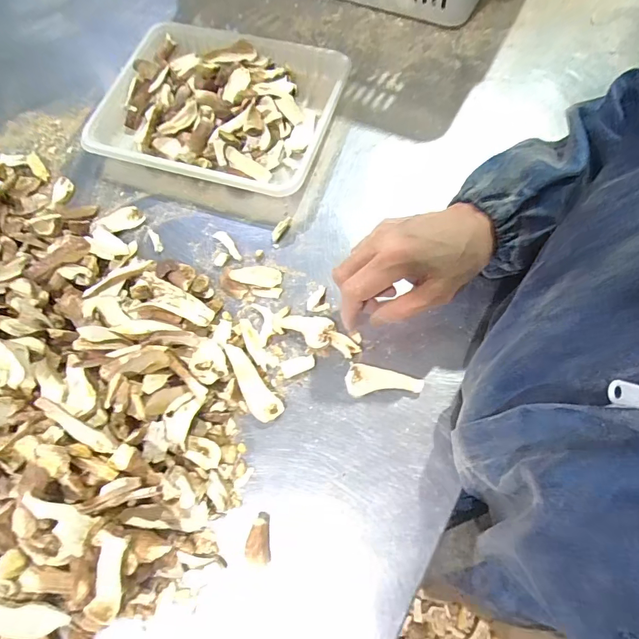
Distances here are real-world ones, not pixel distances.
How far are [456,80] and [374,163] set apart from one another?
0.14 meters

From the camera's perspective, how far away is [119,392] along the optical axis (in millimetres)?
312

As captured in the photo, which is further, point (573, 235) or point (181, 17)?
point (181, 17)

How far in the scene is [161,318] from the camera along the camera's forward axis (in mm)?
377

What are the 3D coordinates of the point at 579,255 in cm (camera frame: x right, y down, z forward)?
(14.2, -3.5, 22.4)

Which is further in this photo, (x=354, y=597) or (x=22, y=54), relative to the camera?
(x=22, y=54)

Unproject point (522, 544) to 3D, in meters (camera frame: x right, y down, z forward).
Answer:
(0.107, 0.119, 0.217)

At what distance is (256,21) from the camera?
1.815 feet

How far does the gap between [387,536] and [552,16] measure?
0.60m

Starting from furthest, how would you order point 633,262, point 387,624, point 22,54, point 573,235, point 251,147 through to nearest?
point 22,54 > point 251,147 > point 387,624 > point 573,235 > point 633,262

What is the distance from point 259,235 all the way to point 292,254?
0.04 metres

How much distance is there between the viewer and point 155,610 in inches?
12.50

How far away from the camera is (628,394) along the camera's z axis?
0.582ft

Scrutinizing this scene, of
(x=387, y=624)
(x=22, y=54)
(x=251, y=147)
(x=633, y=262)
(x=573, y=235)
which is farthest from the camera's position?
(x=22, y=54)

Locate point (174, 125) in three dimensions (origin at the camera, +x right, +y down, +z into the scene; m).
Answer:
(-0.158, -0.211, 0.447)

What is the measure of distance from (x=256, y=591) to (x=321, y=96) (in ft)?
1.64

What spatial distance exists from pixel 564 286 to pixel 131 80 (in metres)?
0.52

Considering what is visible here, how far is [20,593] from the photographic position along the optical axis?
0.29 m

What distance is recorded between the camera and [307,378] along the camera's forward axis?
0.37m

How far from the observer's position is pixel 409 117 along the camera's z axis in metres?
0.47

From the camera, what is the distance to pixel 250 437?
359 millimetres

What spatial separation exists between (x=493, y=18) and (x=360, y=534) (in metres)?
0.59

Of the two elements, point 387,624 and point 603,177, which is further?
point 387,624
